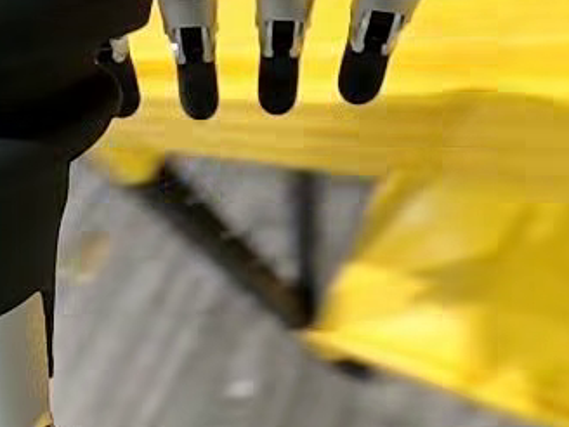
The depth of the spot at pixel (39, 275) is 2.8 inches.
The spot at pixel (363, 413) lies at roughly 31.7 inches from the camera.
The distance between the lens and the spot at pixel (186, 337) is 40.0 inches.
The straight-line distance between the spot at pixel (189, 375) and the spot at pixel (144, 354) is 4.7 inches.
